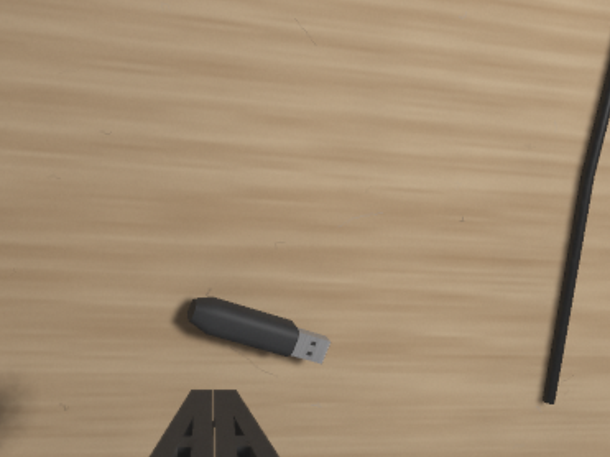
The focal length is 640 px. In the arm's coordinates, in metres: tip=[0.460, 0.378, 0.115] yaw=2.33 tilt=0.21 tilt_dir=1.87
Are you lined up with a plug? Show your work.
Plug: at (255, 329)
Going straight down, the gripper lands at: (164, 273)
Error right in the image ~ 0.027 m
Error up in the image ~ -0.016 m
Image right, in the arm's axes = (cos(yaw), sin(yaw)) = (cos(2.33), sin(2.33)) = (-0.688, 0.725)
Image up, in the arm's axes = (-sin(yaw), cos(yaw)) = (-0.725, -0.688)
Move = error right * image right + error up * image up = 0.027 * (-0.688, 0.725) + (-0.016) * (-0.725, -0.688) = (-0.007, 0.031) m
Goal = tip + move = (0.460, 0.378) + (-0.007, 0.031) = (0.453, 0.409) m
Distance to move = sqrt((-0.007)**2 + 0.031**2) = 0.032 m
Lined up (within 0.02 m)? 0.032 >= 0.02, so no
